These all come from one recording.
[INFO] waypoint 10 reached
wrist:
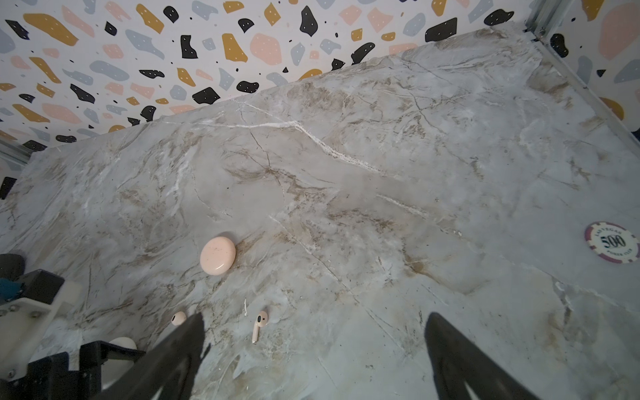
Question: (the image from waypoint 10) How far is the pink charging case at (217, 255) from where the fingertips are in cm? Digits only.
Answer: 24.9

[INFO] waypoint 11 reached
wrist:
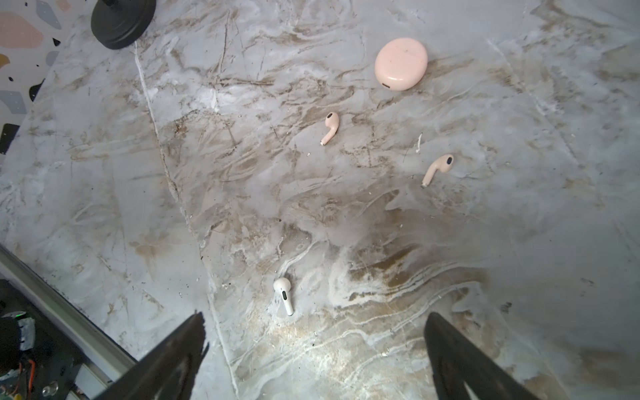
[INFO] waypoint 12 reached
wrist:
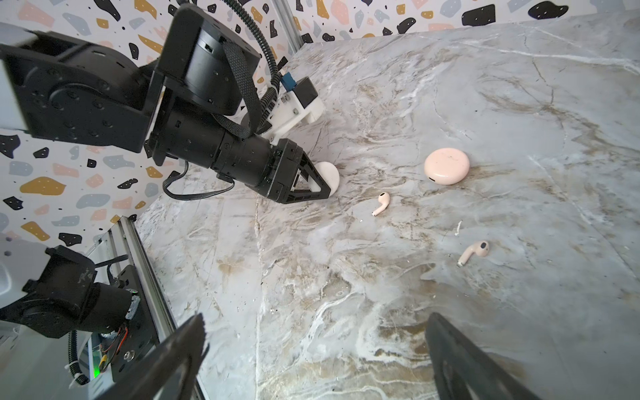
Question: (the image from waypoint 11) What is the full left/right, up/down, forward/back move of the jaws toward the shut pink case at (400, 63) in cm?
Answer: 8.6 right, then 9.8 up, then 18.6 forward

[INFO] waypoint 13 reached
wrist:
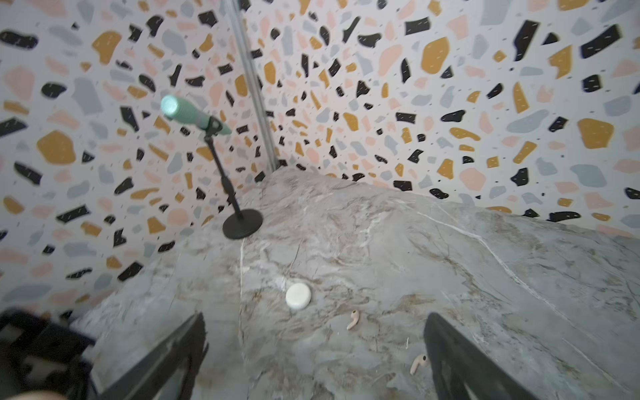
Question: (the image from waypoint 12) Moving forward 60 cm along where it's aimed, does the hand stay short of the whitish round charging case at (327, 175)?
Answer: Nope.

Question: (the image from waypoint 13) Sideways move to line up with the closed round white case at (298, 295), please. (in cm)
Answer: 3.0 left

